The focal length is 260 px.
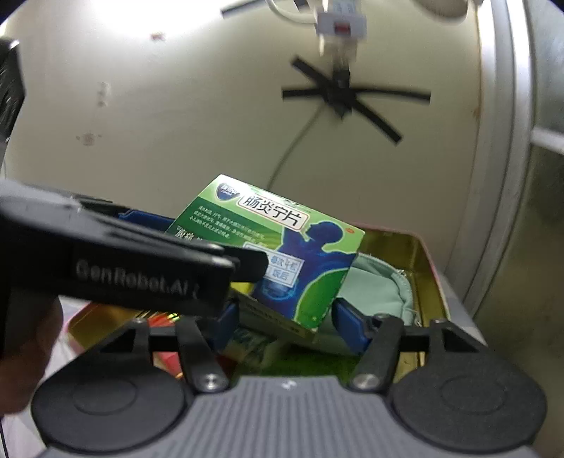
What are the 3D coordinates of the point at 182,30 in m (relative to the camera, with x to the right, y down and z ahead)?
(-0.176, -0.355, 0.300)

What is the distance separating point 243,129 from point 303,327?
1.118 ft

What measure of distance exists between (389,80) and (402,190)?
0.179 metres

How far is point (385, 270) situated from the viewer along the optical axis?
21.7 centimetres

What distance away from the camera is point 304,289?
0.135 meters

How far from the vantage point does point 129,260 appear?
0.198 feet

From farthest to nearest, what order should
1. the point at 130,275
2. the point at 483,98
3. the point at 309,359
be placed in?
the point at 483,98 → the point at 309,359 → the point at 130,275

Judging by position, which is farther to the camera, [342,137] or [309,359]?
[342,137]

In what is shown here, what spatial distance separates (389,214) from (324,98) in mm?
213

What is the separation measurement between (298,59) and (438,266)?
433 millimetres

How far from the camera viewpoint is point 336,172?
0.393 meters

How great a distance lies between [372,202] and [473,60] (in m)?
0.324

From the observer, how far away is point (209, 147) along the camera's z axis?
1.294 feet

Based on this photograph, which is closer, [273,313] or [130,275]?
[130,275]

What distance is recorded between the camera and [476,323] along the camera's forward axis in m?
0.382

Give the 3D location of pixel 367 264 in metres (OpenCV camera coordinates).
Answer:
(0.070, 0.017, 0.224)

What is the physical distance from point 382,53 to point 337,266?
356 millimetres

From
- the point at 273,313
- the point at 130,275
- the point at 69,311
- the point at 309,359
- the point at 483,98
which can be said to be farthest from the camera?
the point at 483,98

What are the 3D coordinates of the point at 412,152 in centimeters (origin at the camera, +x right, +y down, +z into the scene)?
(19.6, -14.5, 36.2)

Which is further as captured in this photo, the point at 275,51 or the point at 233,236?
the point at 275,51

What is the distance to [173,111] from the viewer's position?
14.54 inches

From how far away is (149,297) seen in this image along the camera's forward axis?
0.067 metres

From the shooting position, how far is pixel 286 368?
17.9 centimetres
